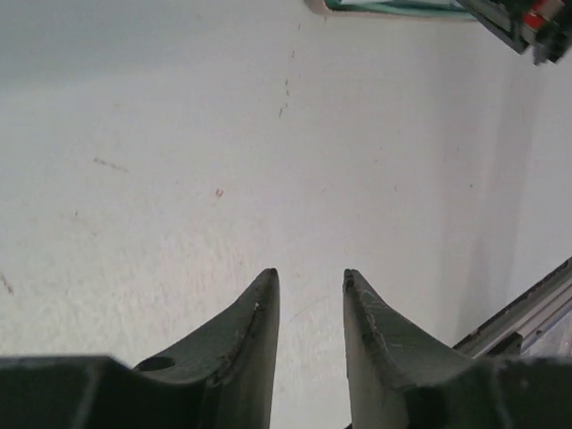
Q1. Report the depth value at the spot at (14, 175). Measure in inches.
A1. 7.3 inches

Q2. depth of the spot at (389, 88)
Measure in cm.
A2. 29.0 centimeters

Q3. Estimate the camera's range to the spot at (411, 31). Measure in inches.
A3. 11.3 inches

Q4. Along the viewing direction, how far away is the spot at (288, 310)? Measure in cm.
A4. 29.6 centimeters

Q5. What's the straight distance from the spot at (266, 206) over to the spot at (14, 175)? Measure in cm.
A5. 12.5 centimeters

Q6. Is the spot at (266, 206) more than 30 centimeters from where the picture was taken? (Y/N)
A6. N

